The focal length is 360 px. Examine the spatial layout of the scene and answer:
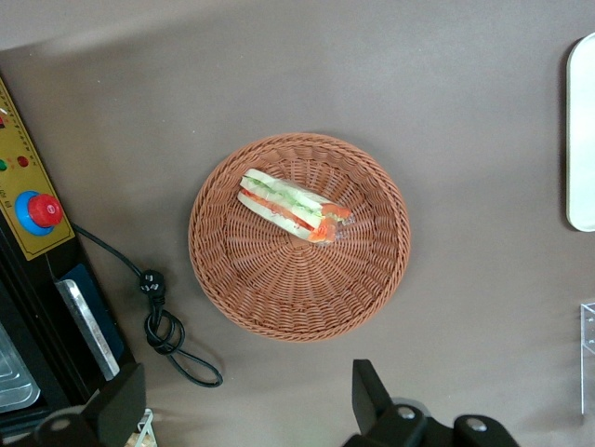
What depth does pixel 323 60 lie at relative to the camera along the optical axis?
1.539 ft

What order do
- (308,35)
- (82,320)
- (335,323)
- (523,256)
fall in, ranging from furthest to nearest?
(523,256) > (335,323) > (308,35) > (82,320)

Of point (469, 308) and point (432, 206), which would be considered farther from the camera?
point (469, 308)

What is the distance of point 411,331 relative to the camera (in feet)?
1.869

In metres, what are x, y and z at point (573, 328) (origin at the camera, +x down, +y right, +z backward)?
(0.158, 0.433, -0.568)

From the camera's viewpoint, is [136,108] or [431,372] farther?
[431,372]

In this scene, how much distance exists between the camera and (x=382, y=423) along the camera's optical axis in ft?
0.330

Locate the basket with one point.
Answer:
(232, 270)

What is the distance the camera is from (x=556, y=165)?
502 millimetres

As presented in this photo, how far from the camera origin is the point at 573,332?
57.0 cm

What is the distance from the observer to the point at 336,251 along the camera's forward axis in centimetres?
51.7

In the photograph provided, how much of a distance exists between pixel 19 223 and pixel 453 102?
1.809ft

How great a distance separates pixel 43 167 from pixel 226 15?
12.26 inches

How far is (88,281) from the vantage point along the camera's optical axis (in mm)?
497

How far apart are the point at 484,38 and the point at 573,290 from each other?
39.5 centimetres

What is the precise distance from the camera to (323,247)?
51.7cm

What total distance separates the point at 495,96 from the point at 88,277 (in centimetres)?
60.6

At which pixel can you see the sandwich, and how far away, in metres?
[290,206], 0.434 metres

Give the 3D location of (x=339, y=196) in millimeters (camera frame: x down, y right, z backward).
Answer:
(-43, 54, -494)
